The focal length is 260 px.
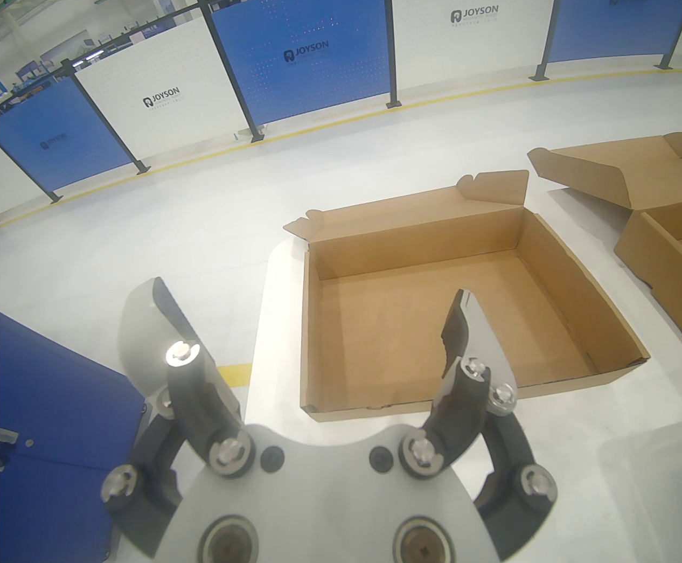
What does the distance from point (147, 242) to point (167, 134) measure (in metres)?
1.608

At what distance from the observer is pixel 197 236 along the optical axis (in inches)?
72.67

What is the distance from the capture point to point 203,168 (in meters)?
2.610

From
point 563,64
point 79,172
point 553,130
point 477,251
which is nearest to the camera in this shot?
point 477,251

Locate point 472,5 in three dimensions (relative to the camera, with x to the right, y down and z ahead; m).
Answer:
(1.155, -2.410, 2.062)

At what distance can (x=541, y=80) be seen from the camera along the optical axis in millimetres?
2537

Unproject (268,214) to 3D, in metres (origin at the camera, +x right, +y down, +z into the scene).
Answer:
(-0.533, -0.492, 1.862)

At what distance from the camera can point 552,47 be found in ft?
7.533

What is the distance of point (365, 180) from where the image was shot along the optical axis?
1890mm

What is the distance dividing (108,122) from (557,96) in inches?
177.98

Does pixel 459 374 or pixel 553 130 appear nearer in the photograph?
pixel 459 374

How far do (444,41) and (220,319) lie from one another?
10.130 ft

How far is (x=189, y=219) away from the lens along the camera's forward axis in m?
2.020

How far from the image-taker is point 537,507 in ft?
0.193

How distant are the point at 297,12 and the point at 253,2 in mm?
367

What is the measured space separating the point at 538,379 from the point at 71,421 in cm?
123.6

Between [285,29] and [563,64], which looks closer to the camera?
[285,29]

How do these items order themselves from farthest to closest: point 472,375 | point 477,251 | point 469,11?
point 469,11
point 477,251
point 472,375

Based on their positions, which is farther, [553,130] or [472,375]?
[553,130]

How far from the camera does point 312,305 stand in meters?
0.326

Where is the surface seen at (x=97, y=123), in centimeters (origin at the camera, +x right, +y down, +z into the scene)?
(-262.8, -170.4, 247.1)

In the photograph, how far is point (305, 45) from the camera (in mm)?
2239

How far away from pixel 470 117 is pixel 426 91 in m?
0.759
